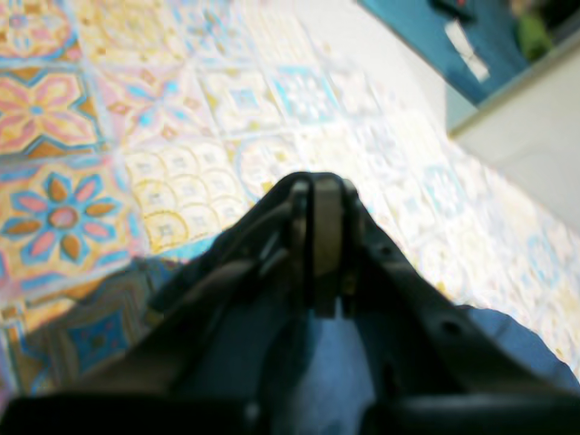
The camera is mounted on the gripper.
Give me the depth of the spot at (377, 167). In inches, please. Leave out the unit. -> 16.5
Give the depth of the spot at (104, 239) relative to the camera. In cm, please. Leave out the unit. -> 26.1
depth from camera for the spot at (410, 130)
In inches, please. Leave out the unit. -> 19.1
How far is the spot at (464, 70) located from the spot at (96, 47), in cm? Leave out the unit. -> 64.3
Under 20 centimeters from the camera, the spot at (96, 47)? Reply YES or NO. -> NO.
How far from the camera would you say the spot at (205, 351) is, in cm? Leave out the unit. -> 6.1
